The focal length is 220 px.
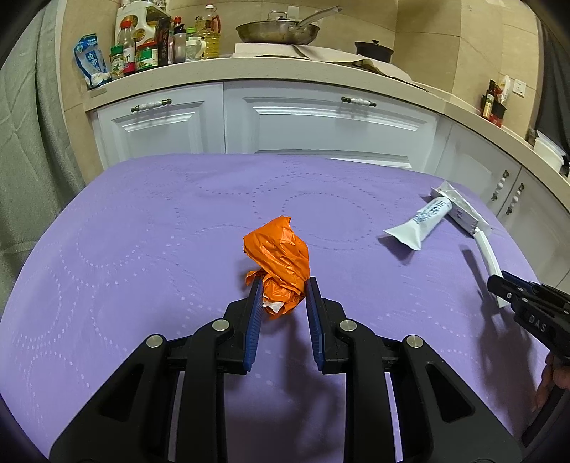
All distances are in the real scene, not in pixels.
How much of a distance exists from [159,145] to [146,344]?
2.065 feet

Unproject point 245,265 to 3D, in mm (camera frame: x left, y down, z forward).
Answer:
(34, 30, 184)

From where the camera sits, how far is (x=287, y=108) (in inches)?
22.17

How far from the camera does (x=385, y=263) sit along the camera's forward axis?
195 mm

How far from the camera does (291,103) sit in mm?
554

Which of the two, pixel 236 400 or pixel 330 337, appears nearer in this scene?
pixel 330 337

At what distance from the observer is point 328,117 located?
0.603 metres

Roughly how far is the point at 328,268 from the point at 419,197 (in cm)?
21.7

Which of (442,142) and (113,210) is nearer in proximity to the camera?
(113,210)

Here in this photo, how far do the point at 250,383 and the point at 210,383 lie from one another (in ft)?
0.266

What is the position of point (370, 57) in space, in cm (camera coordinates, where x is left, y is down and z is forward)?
(-36.0, -74.0, 67.3)

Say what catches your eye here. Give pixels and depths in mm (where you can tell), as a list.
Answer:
- crumpled orange wrapper (278, 255): 127 mm
- pan (278, 30)
- purple tablecloth (142, 249): 185 mm
- grey cloth (25, 142)

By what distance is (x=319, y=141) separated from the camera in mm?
649

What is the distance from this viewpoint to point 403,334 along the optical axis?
5.55 inches

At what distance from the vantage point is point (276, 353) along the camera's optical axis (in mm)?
131

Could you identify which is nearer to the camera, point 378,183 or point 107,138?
point 378,183

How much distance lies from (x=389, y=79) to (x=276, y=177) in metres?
0.567

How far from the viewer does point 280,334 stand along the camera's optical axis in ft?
0.463
